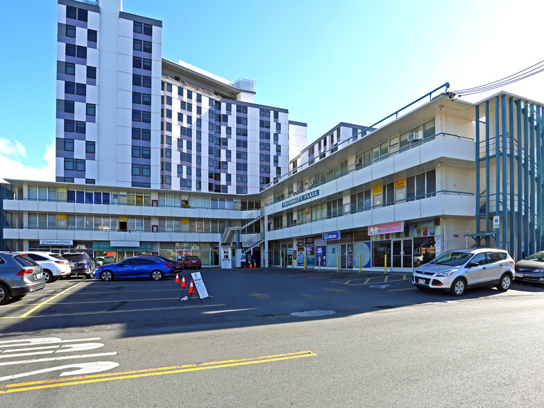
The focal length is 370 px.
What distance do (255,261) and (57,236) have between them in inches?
882

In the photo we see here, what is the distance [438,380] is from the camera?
176 inches

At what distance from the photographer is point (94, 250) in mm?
43772

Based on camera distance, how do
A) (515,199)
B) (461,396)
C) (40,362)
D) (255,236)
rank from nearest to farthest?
(461,396), (40,362), (515,199), (255,236)

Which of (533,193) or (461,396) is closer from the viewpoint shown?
(461,396)

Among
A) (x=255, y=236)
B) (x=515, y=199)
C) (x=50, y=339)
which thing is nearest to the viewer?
(x=50, y=339)

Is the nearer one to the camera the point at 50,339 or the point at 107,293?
the point at 50,339

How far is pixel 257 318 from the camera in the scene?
30.2ft

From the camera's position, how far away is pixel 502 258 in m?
14.0

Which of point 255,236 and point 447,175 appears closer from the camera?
point 447,175

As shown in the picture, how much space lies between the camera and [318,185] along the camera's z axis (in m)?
32.2

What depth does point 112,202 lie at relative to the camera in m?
45.4

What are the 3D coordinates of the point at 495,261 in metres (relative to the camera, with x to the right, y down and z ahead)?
(8.41, 2.16, 13.79)

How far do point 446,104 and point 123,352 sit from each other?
63.4 ft

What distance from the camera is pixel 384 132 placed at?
2405 centimetres

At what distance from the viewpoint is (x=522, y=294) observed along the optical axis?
1326 centimetres

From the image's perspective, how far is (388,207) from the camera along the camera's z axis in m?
23.2

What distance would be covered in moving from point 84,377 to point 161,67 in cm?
5617

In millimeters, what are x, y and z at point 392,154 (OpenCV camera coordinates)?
(7418, -3054, 22641)

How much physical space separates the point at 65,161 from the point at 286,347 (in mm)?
48577

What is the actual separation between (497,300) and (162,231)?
40894 millimetres

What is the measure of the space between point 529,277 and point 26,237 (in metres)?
45.6

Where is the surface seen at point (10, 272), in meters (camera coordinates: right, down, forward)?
(-7.98, 2.08, 11.41)
